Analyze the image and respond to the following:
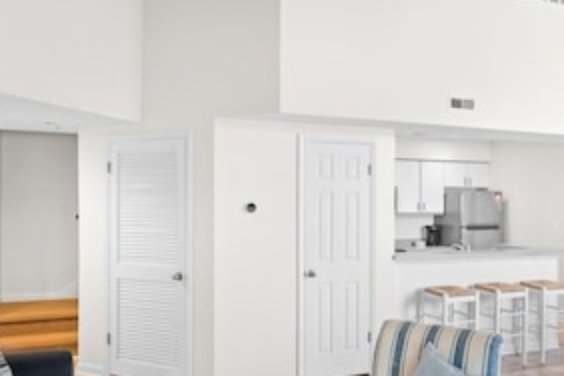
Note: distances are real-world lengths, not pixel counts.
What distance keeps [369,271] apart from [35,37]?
310cm

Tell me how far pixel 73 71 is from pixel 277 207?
1807 mm

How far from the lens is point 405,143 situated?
24.8 feet

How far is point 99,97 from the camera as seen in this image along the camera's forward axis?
4.56 meters

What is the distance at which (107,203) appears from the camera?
5.24m

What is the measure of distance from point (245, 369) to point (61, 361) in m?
1.88

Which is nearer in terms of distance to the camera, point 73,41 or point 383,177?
point 73,41

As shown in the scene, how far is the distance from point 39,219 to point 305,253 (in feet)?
11.9

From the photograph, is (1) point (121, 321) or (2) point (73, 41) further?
(1) point (121, 321)

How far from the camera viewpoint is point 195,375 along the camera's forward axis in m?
4.71

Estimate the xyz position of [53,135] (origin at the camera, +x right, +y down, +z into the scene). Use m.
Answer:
(-2.61, -0.59, 7.06)

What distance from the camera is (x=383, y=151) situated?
5216mm

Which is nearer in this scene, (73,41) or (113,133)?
(73,41)

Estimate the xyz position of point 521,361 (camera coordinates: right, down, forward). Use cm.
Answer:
(236, 170, 549)

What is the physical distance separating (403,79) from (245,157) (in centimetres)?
145

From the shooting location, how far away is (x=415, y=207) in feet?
24.7

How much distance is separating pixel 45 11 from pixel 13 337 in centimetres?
341

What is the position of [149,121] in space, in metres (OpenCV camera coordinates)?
(-1.08, -0.54, 5.02)

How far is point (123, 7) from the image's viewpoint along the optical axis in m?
4.79

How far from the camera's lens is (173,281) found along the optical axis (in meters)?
4.88

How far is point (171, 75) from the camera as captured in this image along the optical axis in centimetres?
494
